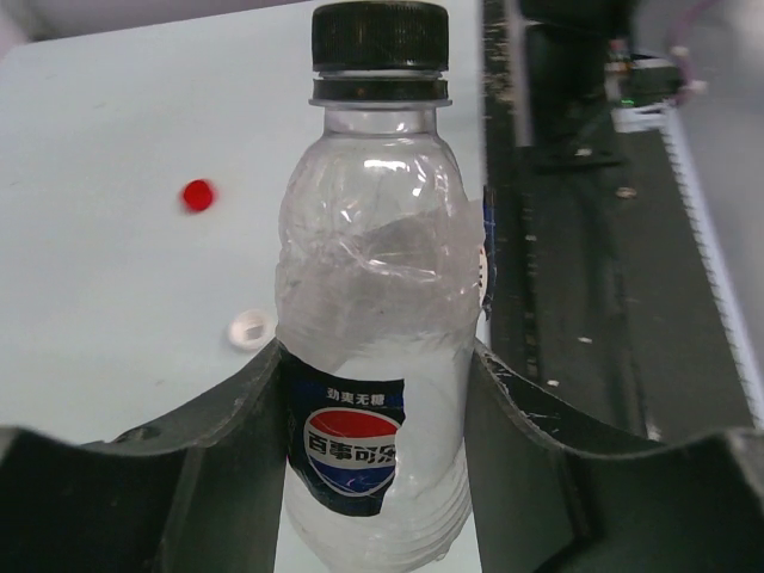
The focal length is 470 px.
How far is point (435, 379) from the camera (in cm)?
11.3
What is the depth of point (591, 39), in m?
0.353
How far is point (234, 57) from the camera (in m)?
0.574
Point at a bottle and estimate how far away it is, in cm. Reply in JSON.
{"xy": [380, 227], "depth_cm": 9.9}
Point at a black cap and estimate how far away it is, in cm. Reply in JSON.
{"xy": [370, 35], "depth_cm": 9.3}
